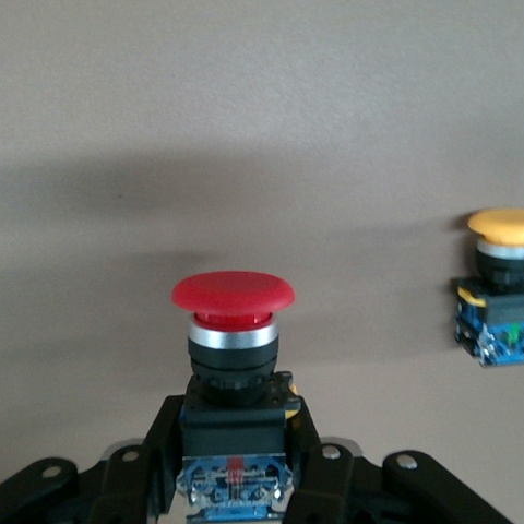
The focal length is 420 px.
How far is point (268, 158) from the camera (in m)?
0.208
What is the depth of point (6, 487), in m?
0.101
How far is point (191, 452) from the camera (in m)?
0.130
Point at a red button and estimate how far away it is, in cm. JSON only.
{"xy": [234, 293], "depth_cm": 12.7}
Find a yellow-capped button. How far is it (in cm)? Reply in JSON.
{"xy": [507, 286], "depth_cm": 20.8}
